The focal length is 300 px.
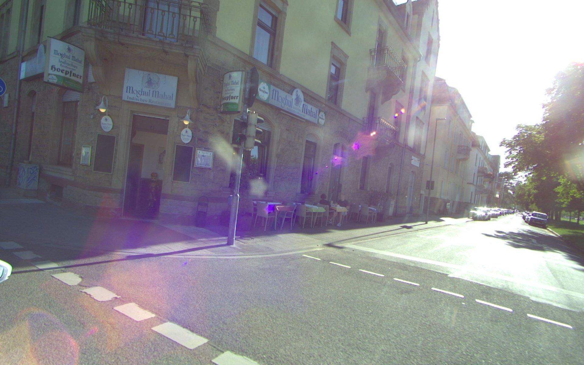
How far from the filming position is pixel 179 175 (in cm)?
816

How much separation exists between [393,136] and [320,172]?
9882mm

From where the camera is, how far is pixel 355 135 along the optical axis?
1568 cm

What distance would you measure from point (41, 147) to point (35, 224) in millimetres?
5112

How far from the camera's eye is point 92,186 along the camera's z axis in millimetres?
7879

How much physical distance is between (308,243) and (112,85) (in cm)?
660

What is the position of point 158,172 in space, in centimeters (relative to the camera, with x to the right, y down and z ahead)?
(-445, -57, 992)

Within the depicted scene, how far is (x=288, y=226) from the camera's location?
10929 millimetres

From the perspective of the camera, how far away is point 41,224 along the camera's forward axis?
6643mm

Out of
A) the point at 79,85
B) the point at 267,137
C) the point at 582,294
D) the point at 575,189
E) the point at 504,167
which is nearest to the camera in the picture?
the point at 582,294

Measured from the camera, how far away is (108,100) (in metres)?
7.83

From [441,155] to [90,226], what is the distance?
1258 inches

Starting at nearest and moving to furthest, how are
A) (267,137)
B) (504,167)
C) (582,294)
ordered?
(582,294), (267,137), (504,167)

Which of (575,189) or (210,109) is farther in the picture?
(575,189)

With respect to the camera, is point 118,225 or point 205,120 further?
point 205,120

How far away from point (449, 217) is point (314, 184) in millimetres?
25554

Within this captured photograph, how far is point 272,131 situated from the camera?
10808 mm

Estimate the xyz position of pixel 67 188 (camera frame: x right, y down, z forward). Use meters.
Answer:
(-6.41, -0.06, 8.54)

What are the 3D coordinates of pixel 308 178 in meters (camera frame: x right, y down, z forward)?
(0.67, -0.51, 13.41)

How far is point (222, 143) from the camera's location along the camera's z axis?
8.95 meters

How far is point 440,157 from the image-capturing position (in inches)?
1236

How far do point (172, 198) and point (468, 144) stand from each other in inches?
1903

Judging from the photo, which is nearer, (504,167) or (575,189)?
(504,167)
